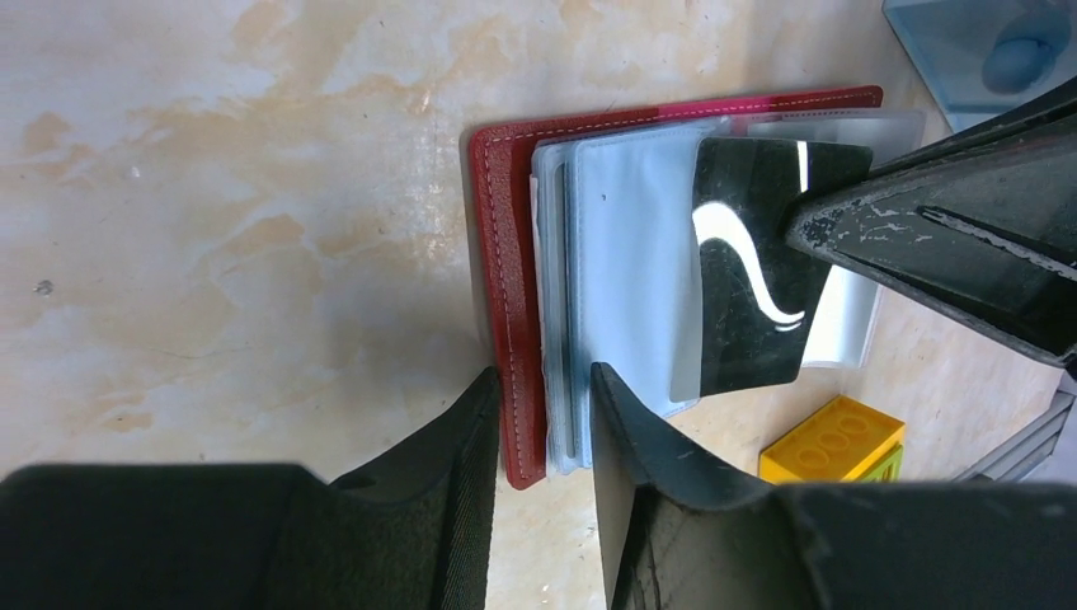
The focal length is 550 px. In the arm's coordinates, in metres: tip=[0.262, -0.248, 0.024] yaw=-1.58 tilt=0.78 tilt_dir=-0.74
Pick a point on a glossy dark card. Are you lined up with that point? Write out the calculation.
Glossy dark card: at (749, 267)
Where the gripper would land if it went straight down: (545, 374)
Gap right in the image ≈ 0.071 m
Gap up in the image ≈ 0.023 m
Image right, in the arm's axes = (cos(yaw), sin(yaw)) = (cos(-1.58), sin(-1.58)) = (-0.009, -1.000)
Image up, in the arm's axes = (-sin(yaw), cos(yaw)) = (1.000, -0.009)
Move = gap right × image right + gap up × image up = 0.071 × (-0.009, -1.000) + 0.023 × (1.000, -0.009) = (0.022, -0.071) m
Goal = tip + move = (0.262, -0.248) + (0.022, -0.071) = (0.284, -0.319) m
Distance to move = √(0.022² + (-0.071)²) = 0.074 m
Lined up (within 0.02 m)? 0.074 ≥ 0.02, so no
